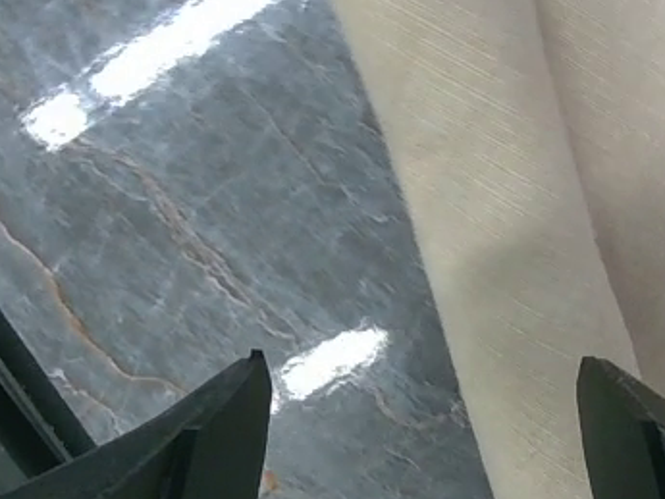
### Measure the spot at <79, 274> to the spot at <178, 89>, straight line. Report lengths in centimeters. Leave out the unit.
6

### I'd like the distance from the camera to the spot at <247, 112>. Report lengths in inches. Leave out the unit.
8

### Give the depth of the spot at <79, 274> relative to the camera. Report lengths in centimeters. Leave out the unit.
23

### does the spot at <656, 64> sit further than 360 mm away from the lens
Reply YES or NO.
NO.

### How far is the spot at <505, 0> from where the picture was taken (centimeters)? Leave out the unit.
17

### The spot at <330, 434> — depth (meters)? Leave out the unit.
0.22

